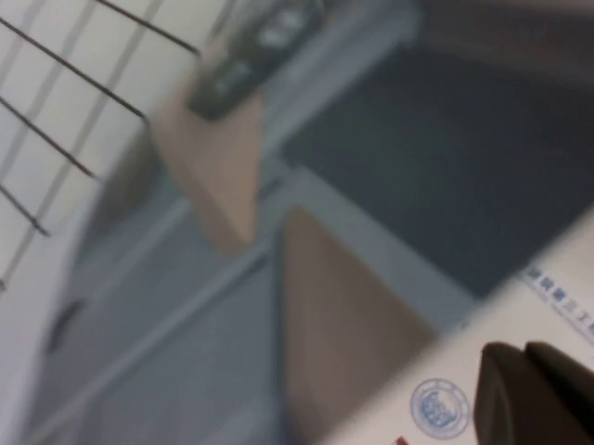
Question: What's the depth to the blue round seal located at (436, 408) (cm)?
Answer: Approximately 16.8 cm.

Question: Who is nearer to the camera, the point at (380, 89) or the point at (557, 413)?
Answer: The point at (557, 413).

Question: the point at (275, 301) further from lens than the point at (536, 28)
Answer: Yes.

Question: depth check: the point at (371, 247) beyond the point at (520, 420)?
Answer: Yes.

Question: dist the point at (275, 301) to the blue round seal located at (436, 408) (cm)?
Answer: Approximately 6.5 cm.

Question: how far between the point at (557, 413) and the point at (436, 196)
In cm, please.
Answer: Approximately 9.8 cm.

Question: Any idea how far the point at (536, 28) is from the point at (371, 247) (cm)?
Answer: Approximately 8.2 cm.

